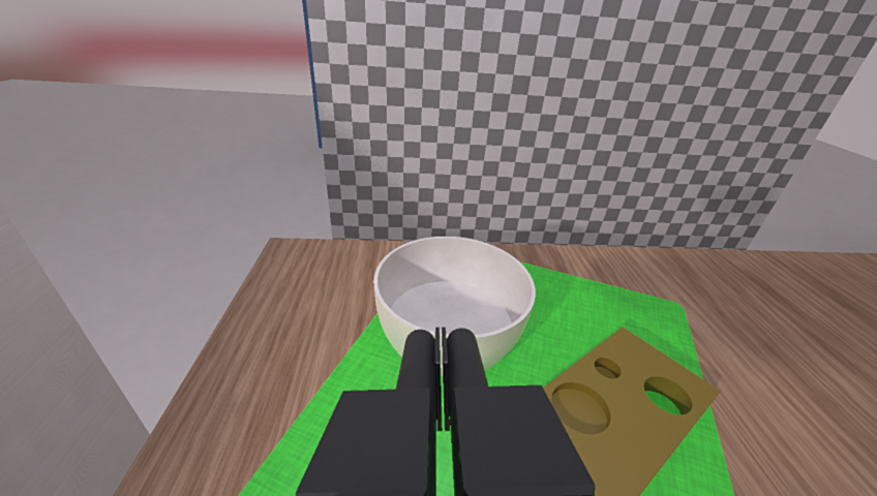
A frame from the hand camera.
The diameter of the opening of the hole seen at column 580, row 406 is 0.041 m.
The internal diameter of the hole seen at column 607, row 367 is 0.020 m.
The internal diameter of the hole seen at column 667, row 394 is 0.033 m.
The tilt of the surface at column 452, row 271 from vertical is 15 deg.
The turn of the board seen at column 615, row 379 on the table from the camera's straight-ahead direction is 50 deg.
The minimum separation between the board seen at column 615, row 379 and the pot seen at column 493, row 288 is 0.037 m.
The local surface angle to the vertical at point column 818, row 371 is 90 deg.
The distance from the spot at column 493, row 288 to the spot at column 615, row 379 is 0.135 m.
